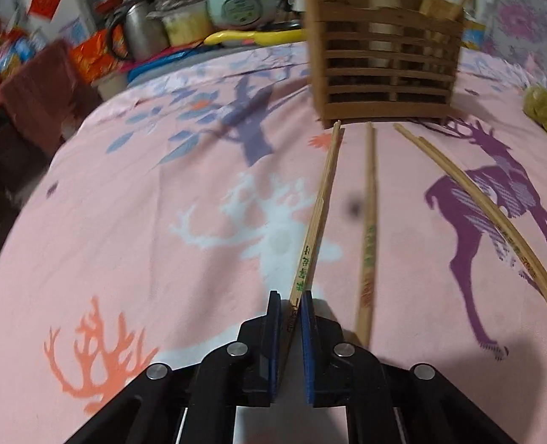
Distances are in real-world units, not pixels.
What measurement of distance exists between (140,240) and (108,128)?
268mm

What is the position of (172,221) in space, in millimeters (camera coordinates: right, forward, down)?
(-70, 170, -1)

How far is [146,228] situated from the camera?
17.0cm

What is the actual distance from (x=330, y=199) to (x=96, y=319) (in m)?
0.171

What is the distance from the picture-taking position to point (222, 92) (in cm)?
30.6

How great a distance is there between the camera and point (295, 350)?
11.0 centimetres

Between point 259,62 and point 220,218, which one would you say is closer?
point 220,218

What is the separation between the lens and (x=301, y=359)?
0.350 feet

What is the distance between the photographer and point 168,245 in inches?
6.20

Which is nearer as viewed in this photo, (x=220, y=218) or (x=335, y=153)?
(x=220, y=218)

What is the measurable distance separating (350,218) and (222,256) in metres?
0.080

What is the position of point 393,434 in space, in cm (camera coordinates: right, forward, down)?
(2.6, 4.0, 4.8)

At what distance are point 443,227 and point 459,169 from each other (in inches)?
2.65

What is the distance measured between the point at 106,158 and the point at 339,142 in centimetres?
25.2

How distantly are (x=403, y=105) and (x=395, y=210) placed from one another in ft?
0.420

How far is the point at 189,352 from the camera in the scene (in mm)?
114

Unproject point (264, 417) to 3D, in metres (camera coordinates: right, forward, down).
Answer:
(-0.005, 0.091, 0.086)

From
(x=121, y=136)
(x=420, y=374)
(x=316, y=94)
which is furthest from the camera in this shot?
(x=121, y=136)

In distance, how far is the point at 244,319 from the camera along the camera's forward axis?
12.2 centimetres

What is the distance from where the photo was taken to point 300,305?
0.123 meters

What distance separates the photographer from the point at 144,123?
0.951ft

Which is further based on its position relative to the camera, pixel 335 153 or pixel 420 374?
pixel 335 153

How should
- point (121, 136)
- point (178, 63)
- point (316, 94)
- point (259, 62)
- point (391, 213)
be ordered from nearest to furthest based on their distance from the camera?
point (391, 213), point (316, 94), point (121, 136), point (259, 62), point (178, 63)
